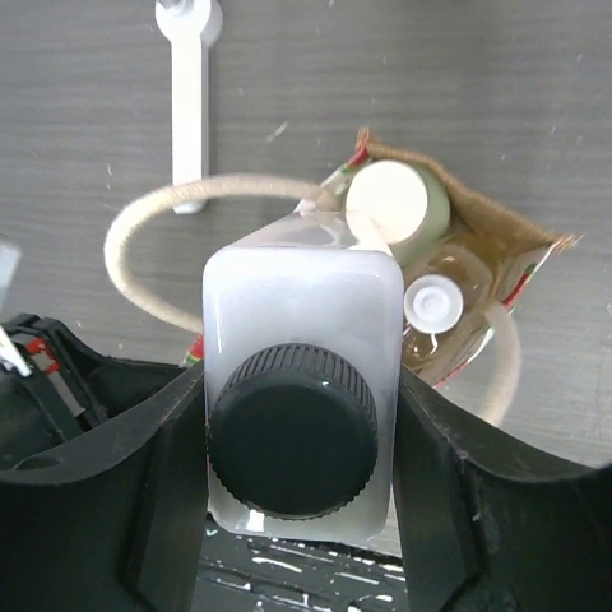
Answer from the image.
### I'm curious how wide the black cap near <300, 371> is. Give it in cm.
My estimate is 3.4 cm.

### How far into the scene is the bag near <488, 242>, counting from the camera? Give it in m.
The camera is 0.295 m from the bag near <488, 242>.

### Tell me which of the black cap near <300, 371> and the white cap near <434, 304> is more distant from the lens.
I think the white cap.

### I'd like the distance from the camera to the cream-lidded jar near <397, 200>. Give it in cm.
Approximately 28.1 cm.

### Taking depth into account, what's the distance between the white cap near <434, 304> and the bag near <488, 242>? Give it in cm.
Around 7.6 cm.

